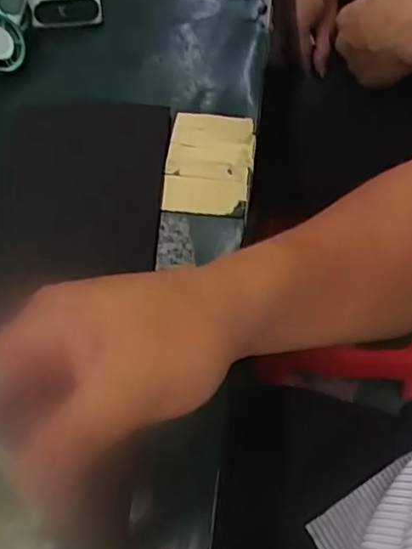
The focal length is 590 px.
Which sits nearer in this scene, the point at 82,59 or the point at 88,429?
the point at 88,429

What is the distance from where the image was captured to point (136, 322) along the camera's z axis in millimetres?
222

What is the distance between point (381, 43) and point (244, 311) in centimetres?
38.5

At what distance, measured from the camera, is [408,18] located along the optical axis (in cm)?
50.1

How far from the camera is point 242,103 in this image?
45.5 cm

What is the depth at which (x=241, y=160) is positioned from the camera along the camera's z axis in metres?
0.42

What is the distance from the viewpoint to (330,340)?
1.070ft

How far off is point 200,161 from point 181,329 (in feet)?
0.72

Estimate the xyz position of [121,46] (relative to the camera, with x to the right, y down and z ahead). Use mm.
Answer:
(-69, -183, 507)

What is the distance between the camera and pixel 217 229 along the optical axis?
39.1cm

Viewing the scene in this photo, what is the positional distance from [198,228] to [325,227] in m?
0.10

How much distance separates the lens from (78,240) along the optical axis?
474 millimetres

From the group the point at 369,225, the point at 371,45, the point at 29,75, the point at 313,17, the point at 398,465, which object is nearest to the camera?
the point at 369,225

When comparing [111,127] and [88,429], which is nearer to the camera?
[88,429]

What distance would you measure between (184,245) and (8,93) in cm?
19.2

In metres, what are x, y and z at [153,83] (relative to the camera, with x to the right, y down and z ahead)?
(-0.041, -0.147, 0.484)

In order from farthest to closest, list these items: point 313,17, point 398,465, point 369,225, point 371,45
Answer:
1. point 313,17
2. point 371,45
3. point 398,465
4. point 369,225

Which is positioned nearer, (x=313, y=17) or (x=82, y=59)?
(x=82, y=59)

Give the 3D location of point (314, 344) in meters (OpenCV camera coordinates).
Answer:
(0.059, 0.038, 0.320)

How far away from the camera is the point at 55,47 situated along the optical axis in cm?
49.7

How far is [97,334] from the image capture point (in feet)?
0.71

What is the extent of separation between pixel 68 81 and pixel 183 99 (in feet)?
0.30

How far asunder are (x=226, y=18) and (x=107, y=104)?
0.14 metres
